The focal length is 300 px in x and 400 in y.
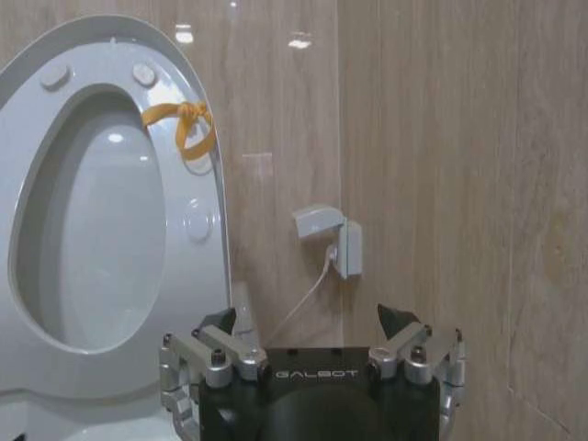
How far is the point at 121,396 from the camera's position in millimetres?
449

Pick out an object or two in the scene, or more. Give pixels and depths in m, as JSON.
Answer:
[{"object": "small wall box", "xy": [353, 248], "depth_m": 0.696}, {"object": "raised lid", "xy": [197, 226], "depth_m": 0.419}]

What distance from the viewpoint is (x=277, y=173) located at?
732 mm

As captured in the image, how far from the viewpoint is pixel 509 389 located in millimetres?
303

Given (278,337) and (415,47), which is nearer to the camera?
(415,47)

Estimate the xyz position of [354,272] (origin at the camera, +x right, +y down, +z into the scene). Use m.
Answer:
(0.139, 0.082, 0.702)

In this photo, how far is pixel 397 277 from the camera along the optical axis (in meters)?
0.533

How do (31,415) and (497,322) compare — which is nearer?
(497,322)

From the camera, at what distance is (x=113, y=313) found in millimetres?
460

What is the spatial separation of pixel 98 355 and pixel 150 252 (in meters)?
0.129

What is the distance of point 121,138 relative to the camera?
1.597 feet

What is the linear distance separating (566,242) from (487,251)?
8.4 cm

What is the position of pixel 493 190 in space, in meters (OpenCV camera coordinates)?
(0.218, -0.029, 0.321)

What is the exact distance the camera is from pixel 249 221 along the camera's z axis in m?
0.725

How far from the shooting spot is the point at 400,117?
1.696 ft

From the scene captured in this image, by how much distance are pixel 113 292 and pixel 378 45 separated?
59.2 cm

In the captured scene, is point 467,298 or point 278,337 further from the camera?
point 278,337

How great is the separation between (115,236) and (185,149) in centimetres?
16.3
